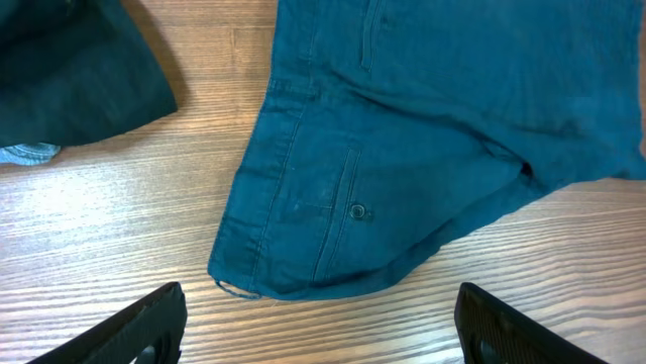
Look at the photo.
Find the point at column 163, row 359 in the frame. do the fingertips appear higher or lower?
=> higher
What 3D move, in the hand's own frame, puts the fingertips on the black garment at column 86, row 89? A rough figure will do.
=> left 17 cm, up 3 cm, forward 17 cm
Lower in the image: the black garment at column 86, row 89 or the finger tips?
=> the finger tips
